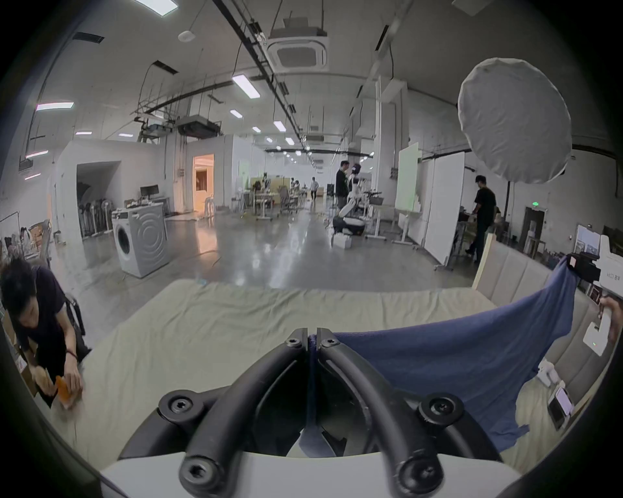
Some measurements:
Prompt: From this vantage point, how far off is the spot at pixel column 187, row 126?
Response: 4.377 meters

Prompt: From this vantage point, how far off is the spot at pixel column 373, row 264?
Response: 2.568 meters

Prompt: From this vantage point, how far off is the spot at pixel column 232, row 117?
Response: 5.664 meters

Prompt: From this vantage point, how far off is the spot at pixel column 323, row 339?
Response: 0.092 meters

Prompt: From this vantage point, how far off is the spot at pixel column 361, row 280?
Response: 2.091 meters

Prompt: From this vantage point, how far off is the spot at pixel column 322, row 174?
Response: 6.883 meters

